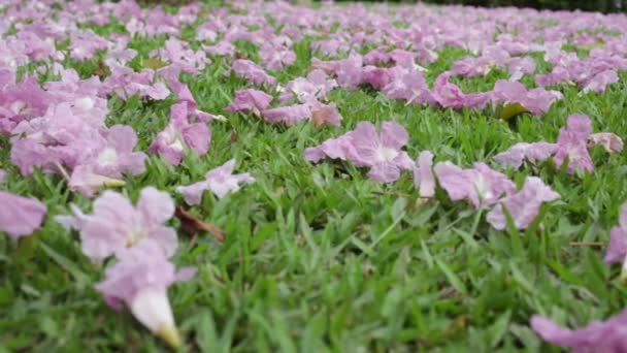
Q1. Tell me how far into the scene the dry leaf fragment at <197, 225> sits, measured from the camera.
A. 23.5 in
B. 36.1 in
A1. A

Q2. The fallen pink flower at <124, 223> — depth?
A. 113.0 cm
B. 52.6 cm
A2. B

